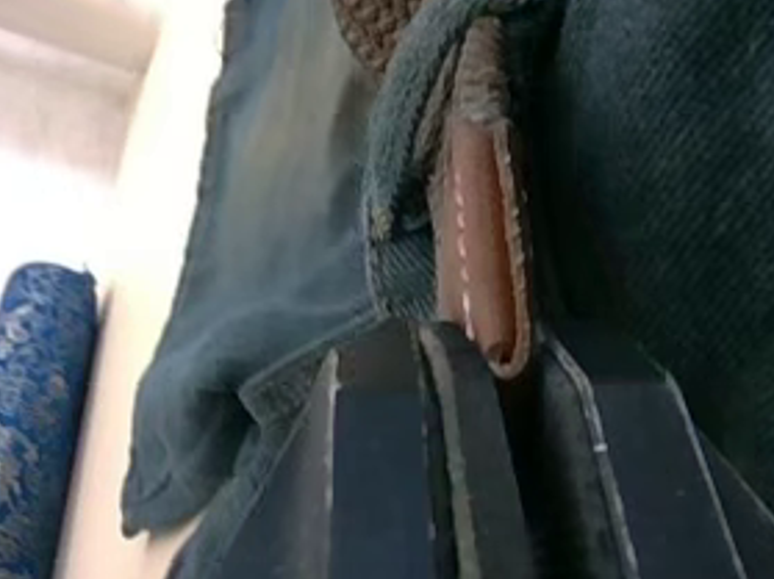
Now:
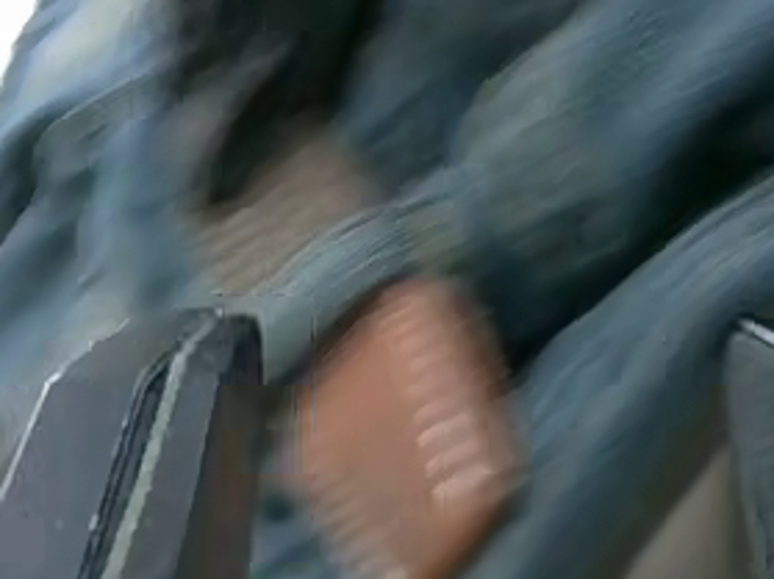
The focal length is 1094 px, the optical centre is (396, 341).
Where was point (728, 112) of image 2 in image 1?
moved
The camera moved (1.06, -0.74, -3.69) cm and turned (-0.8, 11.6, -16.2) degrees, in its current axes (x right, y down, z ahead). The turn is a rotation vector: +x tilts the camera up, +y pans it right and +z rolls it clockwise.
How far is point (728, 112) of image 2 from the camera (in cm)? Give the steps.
Same point in image 1: it moved, so can't triangulate
Depth ≈ 9.8 cm
